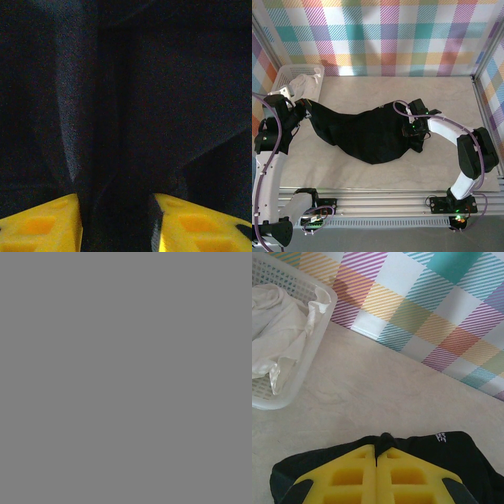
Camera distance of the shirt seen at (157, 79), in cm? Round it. about 10cm
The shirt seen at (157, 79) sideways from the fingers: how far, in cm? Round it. right: 2cm
